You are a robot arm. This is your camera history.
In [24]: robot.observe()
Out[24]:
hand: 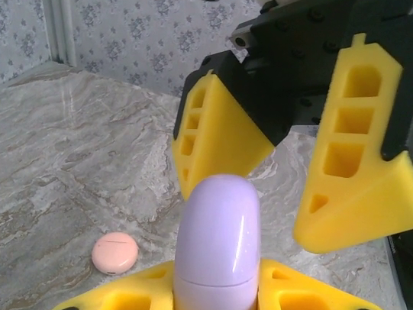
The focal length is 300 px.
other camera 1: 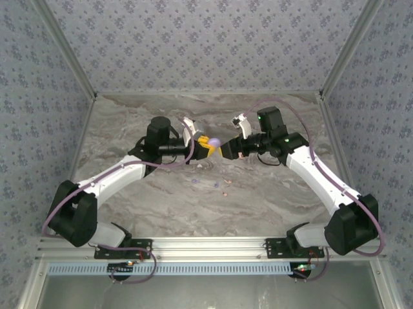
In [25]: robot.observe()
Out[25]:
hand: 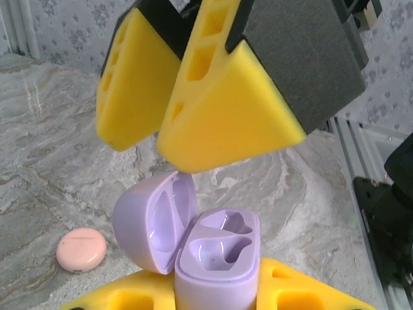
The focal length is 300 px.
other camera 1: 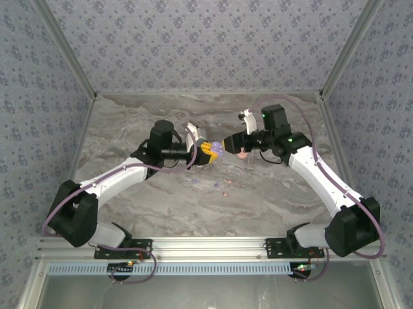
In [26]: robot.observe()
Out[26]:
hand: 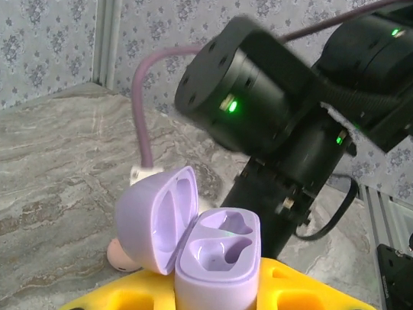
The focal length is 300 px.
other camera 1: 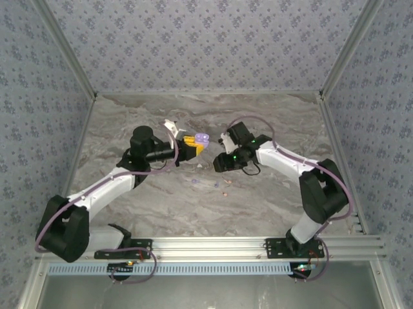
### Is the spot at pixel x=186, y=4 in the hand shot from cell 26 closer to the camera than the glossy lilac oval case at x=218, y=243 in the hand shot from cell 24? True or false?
False.

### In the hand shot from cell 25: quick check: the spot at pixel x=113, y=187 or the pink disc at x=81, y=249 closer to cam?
pink disc at x=81, y=249

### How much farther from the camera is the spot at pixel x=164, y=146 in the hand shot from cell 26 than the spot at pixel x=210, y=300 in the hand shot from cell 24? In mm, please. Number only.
551

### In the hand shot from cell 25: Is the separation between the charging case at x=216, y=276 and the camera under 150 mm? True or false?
True.

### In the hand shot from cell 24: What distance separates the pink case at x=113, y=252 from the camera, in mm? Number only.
325

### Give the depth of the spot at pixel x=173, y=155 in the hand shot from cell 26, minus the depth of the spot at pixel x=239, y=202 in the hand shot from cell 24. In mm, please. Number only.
525

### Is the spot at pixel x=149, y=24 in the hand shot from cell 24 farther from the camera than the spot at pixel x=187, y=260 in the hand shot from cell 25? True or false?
True.

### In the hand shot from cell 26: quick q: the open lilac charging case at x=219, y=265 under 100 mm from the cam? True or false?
True.

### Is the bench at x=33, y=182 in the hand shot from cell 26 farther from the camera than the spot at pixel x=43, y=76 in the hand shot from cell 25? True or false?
False.

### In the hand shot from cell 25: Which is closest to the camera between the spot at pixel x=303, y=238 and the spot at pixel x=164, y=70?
spot at pixel x=164, y=70

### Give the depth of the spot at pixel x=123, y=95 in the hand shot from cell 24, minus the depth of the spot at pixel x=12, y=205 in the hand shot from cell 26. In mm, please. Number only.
238

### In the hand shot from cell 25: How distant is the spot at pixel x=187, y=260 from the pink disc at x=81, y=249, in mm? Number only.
278

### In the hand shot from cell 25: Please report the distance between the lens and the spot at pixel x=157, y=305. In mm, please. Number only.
63

